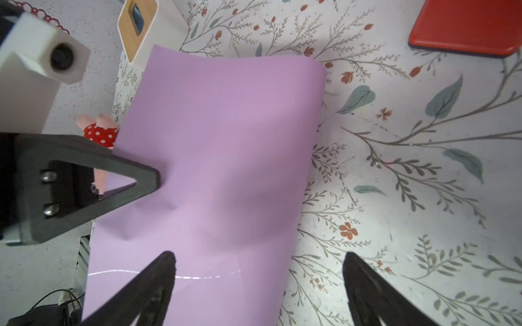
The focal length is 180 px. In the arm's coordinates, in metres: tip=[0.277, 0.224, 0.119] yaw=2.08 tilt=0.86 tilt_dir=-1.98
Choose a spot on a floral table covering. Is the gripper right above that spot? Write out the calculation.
Floral table covering: at (412, 197)
Where the gripper would land: (321, 232)
Gap right in the picture ≈ 0.073 m
Gap up in the picture ≈ 0.032 m
Picture right, in the arm's axes = (cos(yaw), sin(yaw)) = (cos(2.08), sin(2.08)) = (-0.487, 0.873)
Picture up, in the arm's axes = (-sin(yaw), cos(yaw)) = (-0.873, -0.487)
Move = gap right × picture right + gap up × picture up = 0.073 × (-0.487, 0.873) + 0.032 × (-0.873, -0.487) = (-0.063, 0.048) m
New position = tip + move = (0.277, 0.224) + (-0.063, 0.048) = (0.214, 0.272) m
Distance to move = √((-0.063)² + 0.048²) = 0.079 m
Lined up (within 0.02 m)? 0.079 ≥ 0.02, so no
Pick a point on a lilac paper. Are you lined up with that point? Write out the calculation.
Lilac paper: at (221, 121)
Where the gripper would land: (321, 232)
Gap right in the picture ≈ -0.046 m
Gap up in the picture ≈ 0.088 m
Picture right, in the arm's axes = (cos(yaw), sin(yaw)) = (cos(2.08), sin(2.08)) = (-0.487, 0.873)
Picture up, in the arm's axes = (-sin(yaw), cos(yaw)) = (-0.873, -0.487)
Move = gap right × picture right + gap up × picture up = -0.046 × (-0.487, 0.873) + 0.088 × (-0.873, -0.487) = (-0.054, -0.083) m
New position = tip + move = (0.277, 0.224) + (-0.054, -0.083) = (0.223, 0.141) m
Distance to move = √((-0.054)² + (-0.083)²) = 0.099 m
Lined up (within 0.02 m)? 0.099 ≥ 0.02, so no
